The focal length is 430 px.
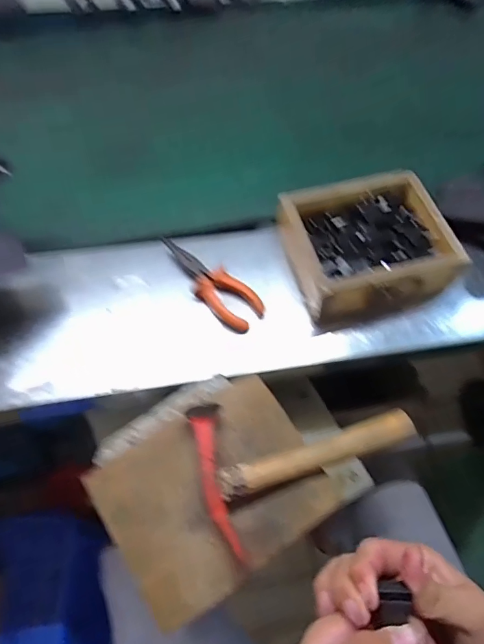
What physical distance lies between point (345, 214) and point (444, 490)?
39.40 inches

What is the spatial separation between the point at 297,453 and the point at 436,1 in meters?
0.973

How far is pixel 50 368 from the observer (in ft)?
1.599

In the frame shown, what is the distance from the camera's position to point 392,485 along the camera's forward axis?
672 millimetres

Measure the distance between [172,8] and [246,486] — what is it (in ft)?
2.939

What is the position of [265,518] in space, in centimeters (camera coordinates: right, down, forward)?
(2.1, 17.5, 38.0)

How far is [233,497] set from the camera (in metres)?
0.371

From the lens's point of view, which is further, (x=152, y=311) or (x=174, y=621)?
(x=152, y=311)

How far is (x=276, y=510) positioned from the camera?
1.259ft

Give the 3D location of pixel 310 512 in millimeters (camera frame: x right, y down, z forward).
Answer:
(62, 173, 385)

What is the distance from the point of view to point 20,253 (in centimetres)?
51.6

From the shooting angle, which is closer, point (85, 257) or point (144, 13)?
point (85, 257)

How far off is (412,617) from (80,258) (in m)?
0.484

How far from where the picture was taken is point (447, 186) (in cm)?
66.7

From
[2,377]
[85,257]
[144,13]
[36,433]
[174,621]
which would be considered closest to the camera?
[174,621]

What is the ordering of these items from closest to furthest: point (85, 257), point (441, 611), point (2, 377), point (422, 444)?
point (441, 611), point (2, 377), point (85, 257), point (422, 444)

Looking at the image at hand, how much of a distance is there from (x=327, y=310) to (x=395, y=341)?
0.097 metres

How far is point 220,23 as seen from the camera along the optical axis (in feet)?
2.816

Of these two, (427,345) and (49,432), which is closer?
(427,345)

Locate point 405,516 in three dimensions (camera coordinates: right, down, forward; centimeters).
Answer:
(25.3, 30.1, 65.2)

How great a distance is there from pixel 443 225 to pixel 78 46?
78.8cm

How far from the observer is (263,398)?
432 mm

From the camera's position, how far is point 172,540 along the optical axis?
36.8 cm
